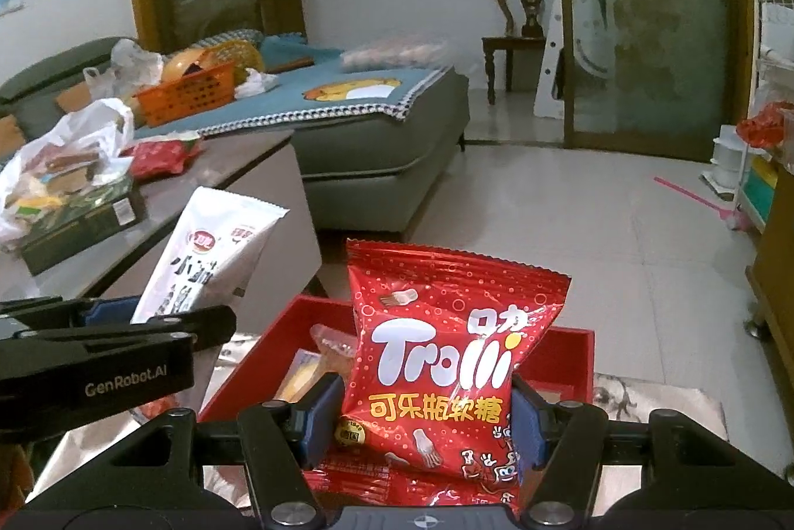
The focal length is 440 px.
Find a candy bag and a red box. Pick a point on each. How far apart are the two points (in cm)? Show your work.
Candy bag: at (444, 321), depth ≈ 13.5 cm
Red box: at (558, 366), depth ≈ 36.7 cm
Gap across the image ≈ 12.6 cm
Depth gap = 36.7 - 13.5 = 23.2 cm
Distance = √(gap across the image² + depth gap²) = √(12.6² + 23.2²) = 26.4 cm
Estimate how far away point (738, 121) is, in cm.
127.9
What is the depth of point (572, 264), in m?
1.007
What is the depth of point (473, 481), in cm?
11.8
